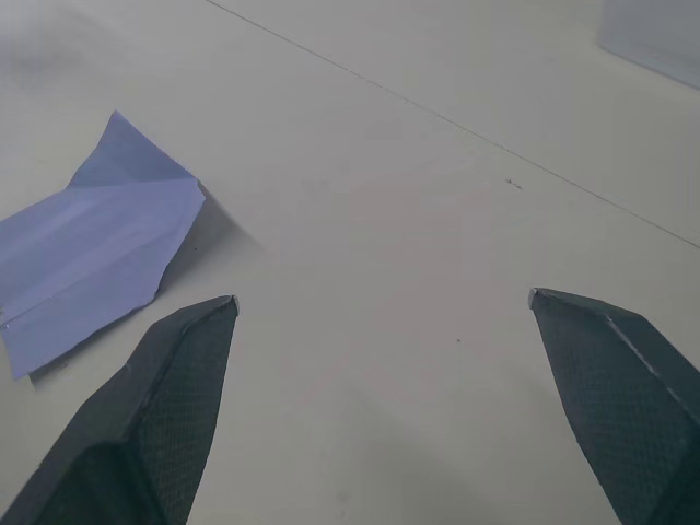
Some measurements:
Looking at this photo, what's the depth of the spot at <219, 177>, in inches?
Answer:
10.3
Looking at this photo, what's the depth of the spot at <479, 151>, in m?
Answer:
0.261
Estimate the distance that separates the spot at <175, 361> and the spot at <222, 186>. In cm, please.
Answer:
20.4
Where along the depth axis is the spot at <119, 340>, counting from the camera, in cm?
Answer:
20.5
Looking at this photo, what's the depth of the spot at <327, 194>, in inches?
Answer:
9.7
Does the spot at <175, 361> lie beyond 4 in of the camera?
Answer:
No.
